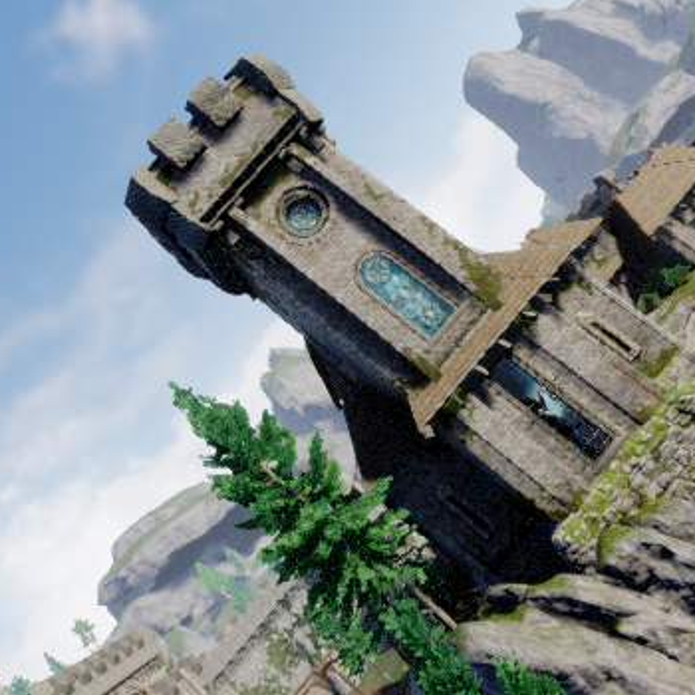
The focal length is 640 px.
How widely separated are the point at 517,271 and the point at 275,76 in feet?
40.8

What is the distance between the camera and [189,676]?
185ft

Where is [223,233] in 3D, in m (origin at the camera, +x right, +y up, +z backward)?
(-4.75, 4.31, -24.23)

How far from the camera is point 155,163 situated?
2470cm

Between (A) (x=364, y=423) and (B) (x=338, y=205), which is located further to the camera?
(A) (x=364, y=423)

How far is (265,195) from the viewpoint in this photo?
24.7 meters

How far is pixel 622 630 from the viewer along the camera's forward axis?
18524 millimetres

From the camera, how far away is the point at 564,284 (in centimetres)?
2638

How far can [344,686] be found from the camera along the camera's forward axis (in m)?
76.1

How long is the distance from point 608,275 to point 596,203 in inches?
1021

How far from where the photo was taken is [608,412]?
2221 cm

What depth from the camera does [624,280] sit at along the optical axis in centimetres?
4463

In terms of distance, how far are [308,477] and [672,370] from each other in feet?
48.7

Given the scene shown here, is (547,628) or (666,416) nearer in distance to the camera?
(547,628)

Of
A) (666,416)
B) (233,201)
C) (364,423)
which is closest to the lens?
(666,416)

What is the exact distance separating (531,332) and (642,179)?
27813 millimetres

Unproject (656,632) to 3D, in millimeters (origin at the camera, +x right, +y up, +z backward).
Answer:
(8875, -8228, -18209)

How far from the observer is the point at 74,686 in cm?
4913

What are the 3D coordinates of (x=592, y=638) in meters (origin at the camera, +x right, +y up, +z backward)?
(7.21, -8.60, -18.58)

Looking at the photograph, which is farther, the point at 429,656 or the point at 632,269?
the point at 632,269

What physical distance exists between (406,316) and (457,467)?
6441 millimetres

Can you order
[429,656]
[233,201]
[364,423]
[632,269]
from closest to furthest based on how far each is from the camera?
[429,656] < [233,201] < [364,423] < [632,269]

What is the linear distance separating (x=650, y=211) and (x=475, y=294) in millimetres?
25821
